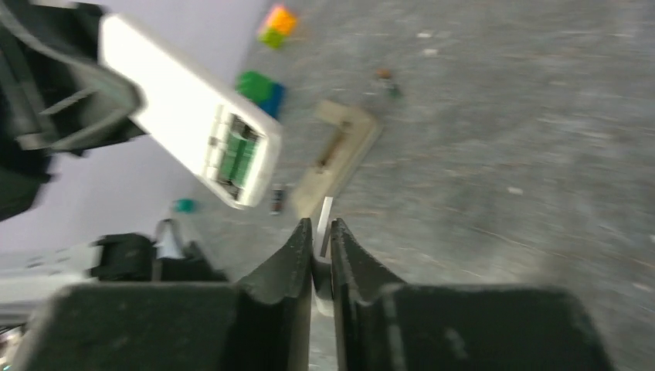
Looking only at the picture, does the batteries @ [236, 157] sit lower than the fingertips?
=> No.
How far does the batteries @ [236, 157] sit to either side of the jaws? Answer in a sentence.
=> The off-center distance of the batteries @ [236, 157] from the gripper centerline is 4.4cm left.
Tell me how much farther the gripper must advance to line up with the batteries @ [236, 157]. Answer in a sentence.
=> The along-axis distance from the fingertips to the batteries @ [236, 157] works out to 3.7cm.
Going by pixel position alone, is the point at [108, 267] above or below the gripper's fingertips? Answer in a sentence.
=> The point at [108, 267] appears below the gripper's fingertips in the 2D image.
